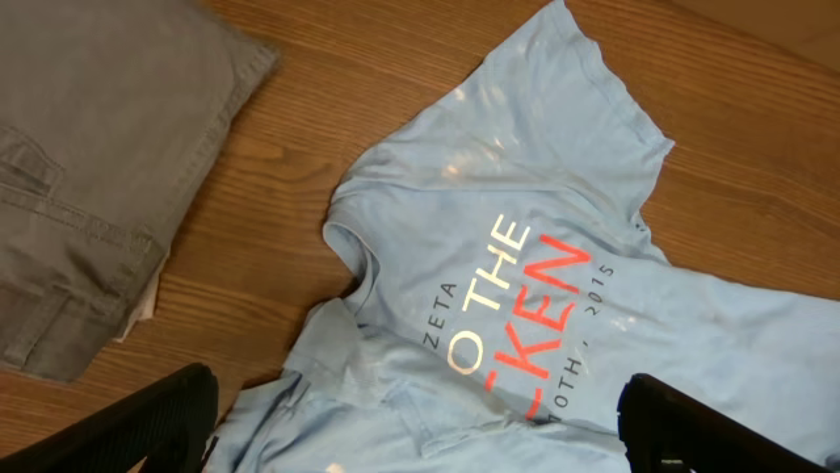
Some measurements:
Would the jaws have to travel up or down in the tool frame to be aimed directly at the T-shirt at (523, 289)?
down
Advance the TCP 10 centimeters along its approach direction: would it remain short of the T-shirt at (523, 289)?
yes
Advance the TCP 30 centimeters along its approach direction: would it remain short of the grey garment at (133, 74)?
no
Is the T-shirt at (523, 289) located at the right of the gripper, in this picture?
yes
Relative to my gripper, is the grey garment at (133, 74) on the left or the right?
left
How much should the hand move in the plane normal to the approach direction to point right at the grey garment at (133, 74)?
left by 18.1 centimeters and up by 4.8 centimeters
